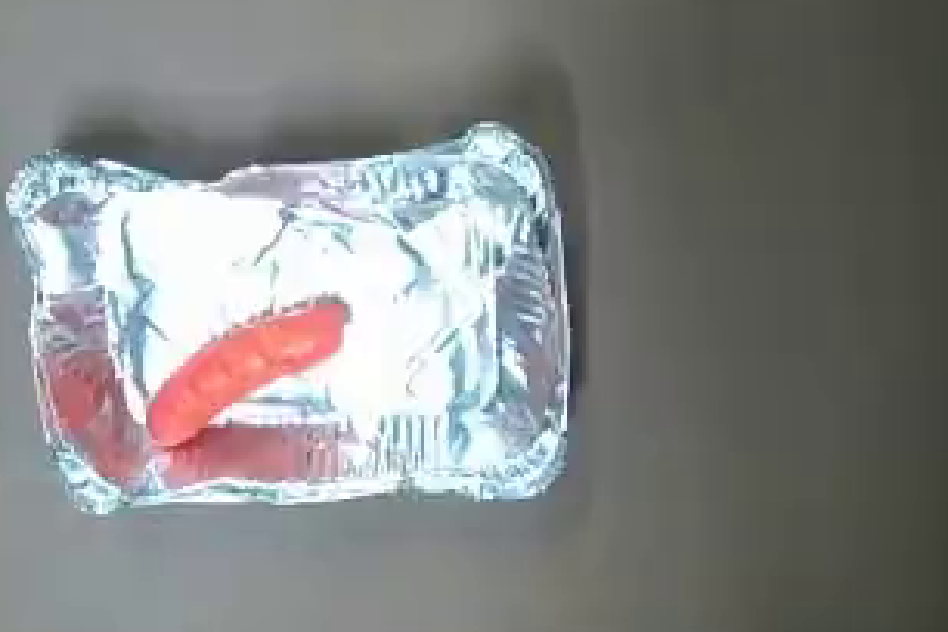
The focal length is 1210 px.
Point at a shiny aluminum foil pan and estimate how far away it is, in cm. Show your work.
Position in the image: (491, 230)
Edge pixels: (32, 344), (567, 307)
Apparent span = √((567 - 32)² + (344 - 307)²) = 536 px
Real span ≈ 22.9 cm
Depth = focal length · real span / apparent span = 1210 · 22.9 / 536 = 51.7 cm
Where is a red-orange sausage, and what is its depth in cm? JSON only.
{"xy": [249, 373], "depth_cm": 53.2}
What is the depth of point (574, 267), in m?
0.536
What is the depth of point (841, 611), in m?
0.565
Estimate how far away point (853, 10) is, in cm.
50.9
